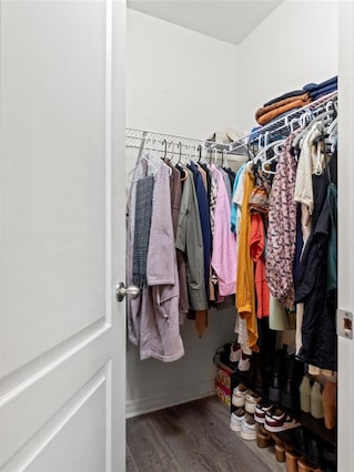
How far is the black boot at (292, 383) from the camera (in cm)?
148.9
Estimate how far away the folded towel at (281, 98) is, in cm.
144.9
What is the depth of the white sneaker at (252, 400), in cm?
167.7
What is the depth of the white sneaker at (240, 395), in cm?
176.8
